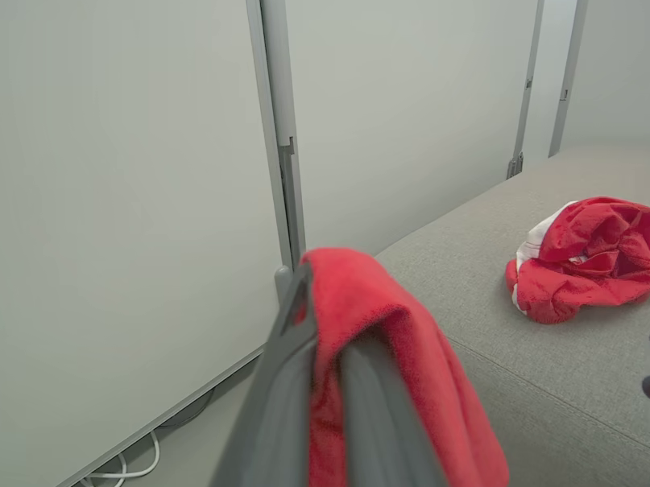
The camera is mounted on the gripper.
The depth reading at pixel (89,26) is 47.9 cm.
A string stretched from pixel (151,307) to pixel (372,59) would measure 65.3 cm.
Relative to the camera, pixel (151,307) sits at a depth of 64.5 cm.
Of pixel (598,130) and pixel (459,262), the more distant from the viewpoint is pixel (598,130).
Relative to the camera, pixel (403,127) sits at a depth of 96.9 cm.
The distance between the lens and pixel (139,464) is 71.5 cm.
